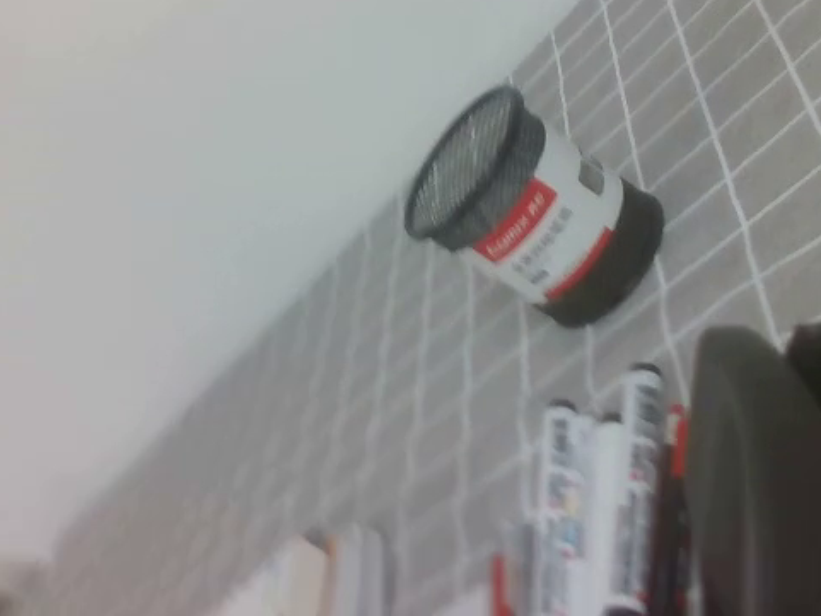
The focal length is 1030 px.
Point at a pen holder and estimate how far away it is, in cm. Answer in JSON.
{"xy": [538, 217], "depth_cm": 48.2}
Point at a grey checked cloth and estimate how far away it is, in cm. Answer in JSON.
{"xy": [799, 72], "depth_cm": 48.0}
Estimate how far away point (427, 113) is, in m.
0.868
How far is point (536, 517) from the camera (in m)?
0.446
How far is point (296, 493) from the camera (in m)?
0.724
